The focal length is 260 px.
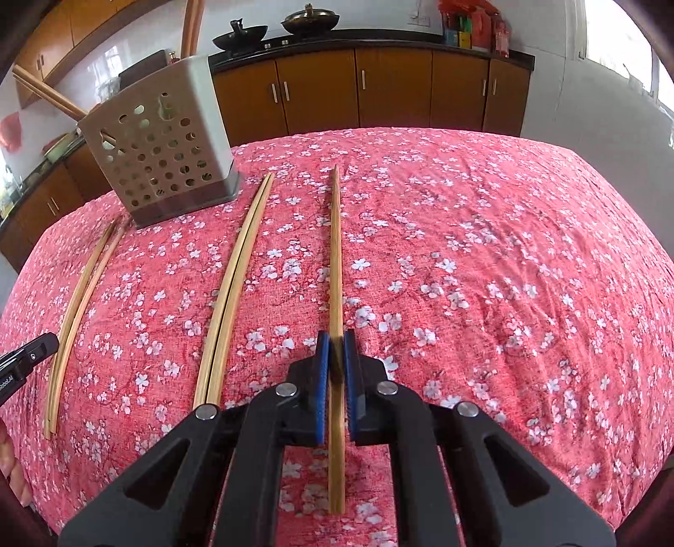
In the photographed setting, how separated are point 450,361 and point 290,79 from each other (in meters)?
1.355

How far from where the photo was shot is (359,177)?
237mm

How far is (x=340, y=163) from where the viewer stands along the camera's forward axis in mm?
259

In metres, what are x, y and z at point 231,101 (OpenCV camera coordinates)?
(-0.526, -0.867, 1.020)

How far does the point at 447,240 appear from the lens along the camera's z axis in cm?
17.5

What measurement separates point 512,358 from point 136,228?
14.17 inches

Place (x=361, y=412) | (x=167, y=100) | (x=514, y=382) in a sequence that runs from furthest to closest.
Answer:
(x=167, y=100), (x=514, y=382), (x=361, y=412)

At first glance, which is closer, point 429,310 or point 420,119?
point 429,310

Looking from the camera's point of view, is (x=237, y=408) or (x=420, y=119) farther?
(x=420, y=119)

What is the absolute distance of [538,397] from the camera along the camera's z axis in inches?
3.76

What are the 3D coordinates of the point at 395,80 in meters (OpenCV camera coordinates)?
(0.309, -1.006, 1.060)

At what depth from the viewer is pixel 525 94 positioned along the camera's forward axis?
1.061 meters

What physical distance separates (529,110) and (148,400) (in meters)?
2.095

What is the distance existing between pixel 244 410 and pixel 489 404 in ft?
0.367

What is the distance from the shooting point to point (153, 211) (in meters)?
0.218

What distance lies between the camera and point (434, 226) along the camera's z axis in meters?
0.186

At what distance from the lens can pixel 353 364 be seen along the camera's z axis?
0.304 feet

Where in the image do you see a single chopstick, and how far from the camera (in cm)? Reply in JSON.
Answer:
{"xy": [335, 252], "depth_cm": 17.2}
